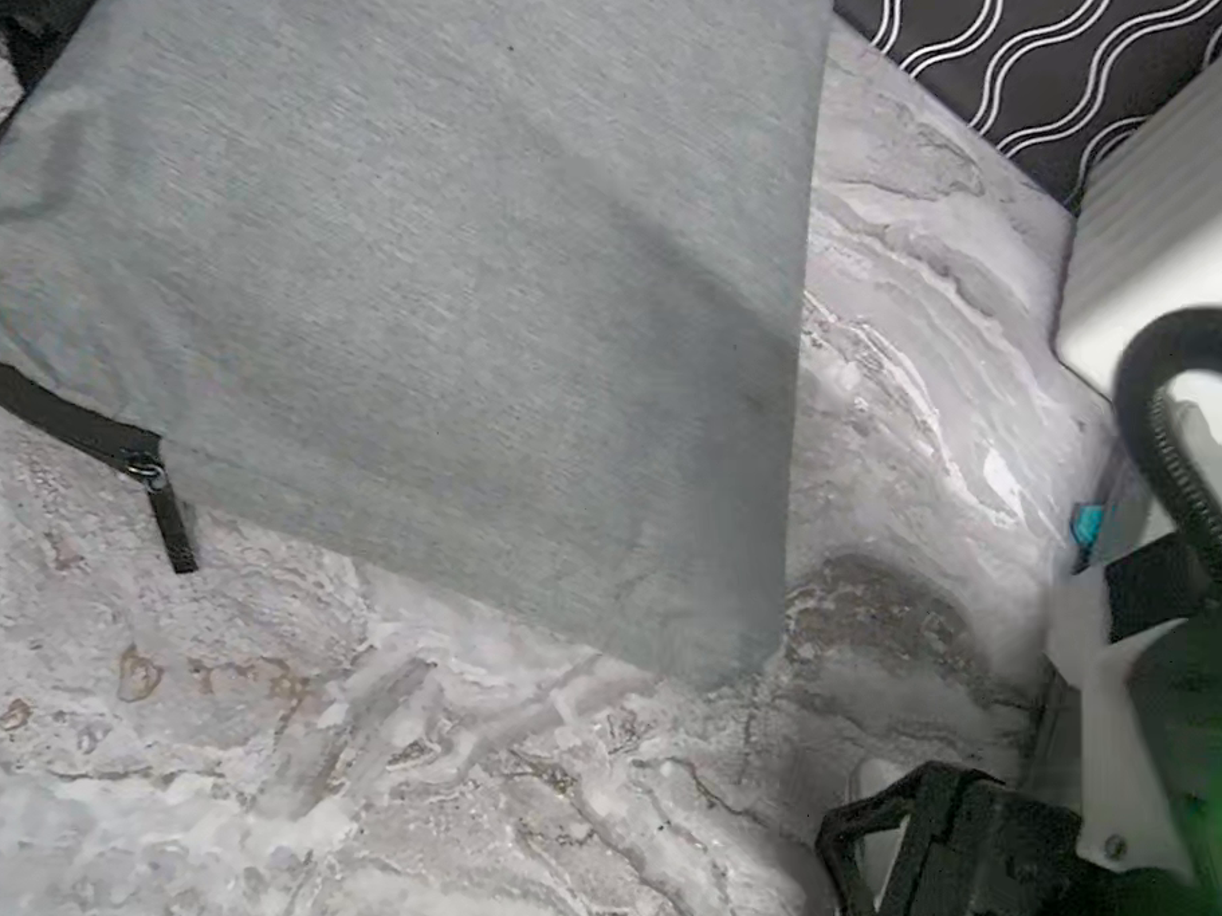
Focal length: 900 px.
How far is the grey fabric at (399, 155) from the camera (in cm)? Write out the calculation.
True size: about 28.6 cm
Edges: (77, 37), (798, 303)
Apparent size = sqrt((798 - 77)^2 + (303 - 37)^2) = 769 px
Depth = focal length * true size / apparent size = 900 * 28.6 / 769 = 33.5 cm
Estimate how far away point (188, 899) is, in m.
0.27
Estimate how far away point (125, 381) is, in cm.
27.6
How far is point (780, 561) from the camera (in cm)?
35.5
